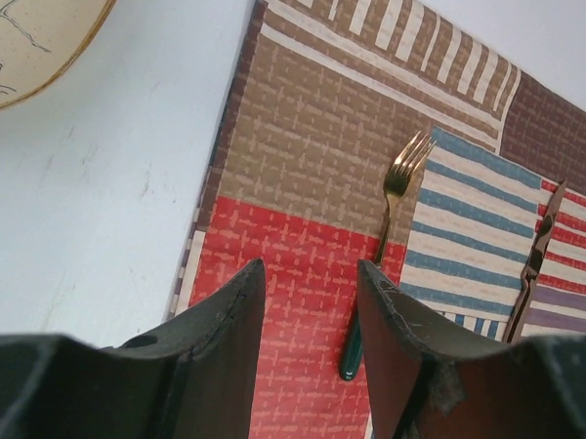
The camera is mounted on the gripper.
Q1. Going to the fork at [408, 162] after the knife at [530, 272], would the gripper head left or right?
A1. left

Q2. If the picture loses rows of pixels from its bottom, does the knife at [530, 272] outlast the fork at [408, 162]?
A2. no

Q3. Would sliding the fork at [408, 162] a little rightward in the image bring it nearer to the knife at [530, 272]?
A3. yes

